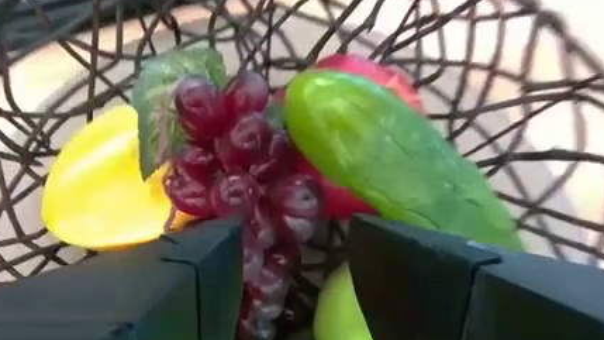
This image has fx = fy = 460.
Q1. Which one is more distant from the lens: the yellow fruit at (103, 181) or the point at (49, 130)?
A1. The point at (49, 130) is the more distant one.

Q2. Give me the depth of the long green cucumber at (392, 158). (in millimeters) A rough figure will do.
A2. 149mm.

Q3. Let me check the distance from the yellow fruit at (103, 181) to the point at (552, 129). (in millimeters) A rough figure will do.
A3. Just about 283mm.

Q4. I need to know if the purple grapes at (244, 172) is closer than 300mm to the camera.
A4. yes

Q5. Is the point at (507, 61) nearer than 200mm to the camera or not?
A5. no

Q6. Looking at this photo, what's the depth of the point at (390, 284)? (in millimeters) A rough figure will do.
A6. The depth is 90mm.

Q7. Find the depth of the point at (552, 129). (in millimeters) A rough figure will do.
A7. Looks like 317mm.

